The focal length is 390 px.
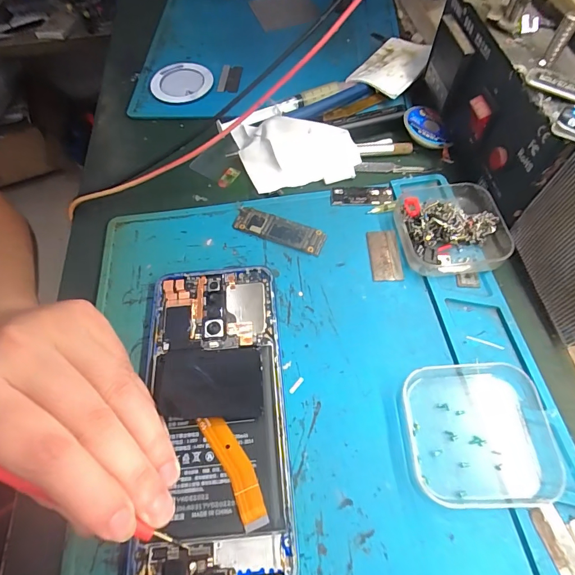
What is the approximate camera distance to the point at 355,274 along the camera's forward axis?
0.814 feet

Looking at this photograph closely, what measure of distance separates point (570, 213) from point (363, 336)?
0.127 meters

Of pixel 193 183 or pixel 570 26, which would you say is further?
pixel 193 183

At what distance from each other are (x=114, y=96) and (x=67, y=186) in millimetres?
1059

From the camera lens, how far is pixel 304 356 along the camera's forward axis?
0.740 ft

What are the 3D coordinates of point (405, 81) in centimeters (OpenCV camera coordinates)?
(9.7, -17.2, 31.2)

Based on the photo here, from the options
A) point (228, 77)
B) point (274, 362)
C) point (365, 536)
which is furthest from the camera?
point (228, 77)

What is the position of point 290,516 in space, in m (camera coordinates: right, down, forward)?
(0.001, 0.104, 0.183)

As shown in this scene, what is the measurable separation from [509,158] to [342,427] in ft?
0.593

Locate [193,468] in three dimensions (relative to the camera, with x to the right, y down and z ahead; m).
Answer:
(-0.046, 0.087, 0.192)

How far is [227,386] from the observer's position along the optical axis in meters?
0.212

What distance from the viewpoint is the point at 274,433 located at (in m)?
0.201

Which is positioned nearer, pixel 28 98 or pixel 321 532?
pixel 321 532

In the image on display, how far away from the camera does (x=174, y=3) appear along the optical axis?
0.417 m

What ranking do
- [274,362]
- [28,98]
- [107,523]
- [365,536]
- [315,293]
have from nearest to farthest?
[107,523] → [365,536] → [274,362] → [315,293] → [28,98]

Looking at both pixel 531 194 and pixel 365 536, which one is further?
pixel 531 194

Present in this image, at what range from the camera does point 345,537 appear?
0.185 m

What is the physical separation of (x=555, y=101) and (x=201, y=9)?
1.225 feet

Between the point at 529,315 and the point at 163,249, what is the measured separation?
237mm

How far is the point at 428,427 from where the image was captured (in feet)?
0.666

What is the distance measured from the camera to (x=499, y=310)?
231 mm

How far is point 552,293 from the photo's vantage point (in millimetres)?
222

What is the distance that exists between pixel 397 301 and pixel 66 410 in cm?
18.2
